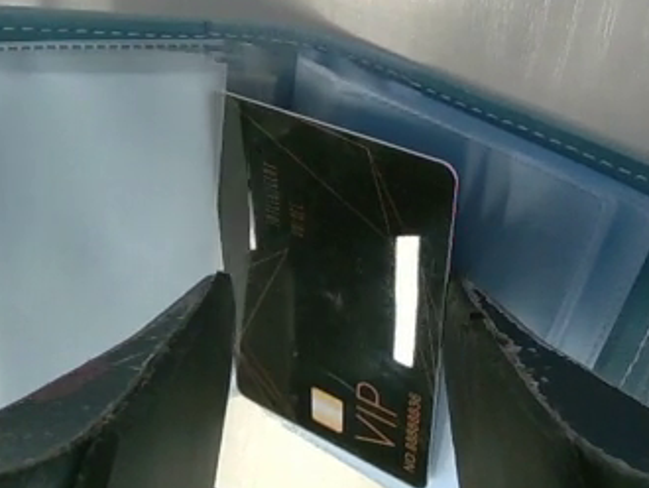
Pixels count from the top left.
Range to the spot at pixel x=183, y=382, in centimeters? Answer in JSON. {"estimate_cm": 10.4}
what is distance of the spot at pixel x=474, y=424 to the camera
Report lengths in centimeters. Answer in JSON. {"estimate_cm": 11.4}
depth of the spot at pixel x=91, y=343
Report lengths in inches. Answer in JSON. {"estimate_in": 6.7}
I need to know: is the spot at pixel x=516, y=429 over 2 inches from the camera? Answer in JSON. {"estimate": true}
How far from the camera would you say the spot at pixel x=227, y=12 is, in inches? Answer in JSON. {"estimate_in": 6.3}
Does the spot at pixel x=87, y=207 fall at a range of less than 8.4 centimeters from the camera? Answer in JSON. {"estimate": false}
